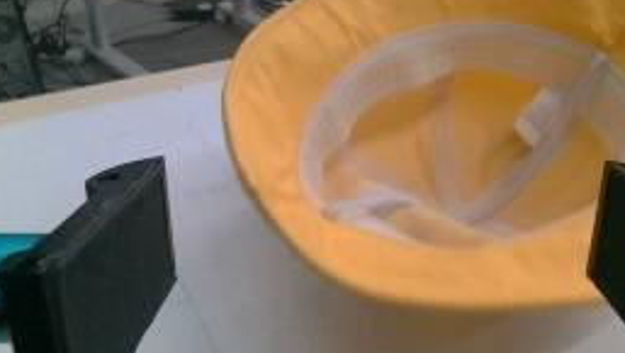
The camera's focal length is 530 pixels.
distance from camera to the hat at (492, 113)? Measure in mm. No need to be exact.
Approximately 310 millimetres.
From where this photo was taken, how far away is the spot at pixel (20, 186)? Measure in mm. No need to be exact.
It's 308 millimetres away.
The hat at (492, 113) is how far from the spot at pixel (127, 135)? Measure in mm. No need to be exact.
About 234 millimetres, straight-line.
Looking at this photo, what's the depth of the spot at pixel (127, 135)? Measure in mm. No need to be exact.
Roughly 353 millimetres.
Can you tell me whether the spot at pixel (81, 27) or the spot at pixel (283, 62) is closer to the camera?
Pretty sure it's the spot at pixel (283, 62).
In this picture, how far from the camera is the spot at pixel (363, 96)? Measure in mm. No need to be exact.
Estimated at 271 millimetres.
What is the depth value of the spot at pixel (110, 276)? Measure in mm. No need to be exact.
The spot at pixel (110, 276) sits about 77 millimetres away.
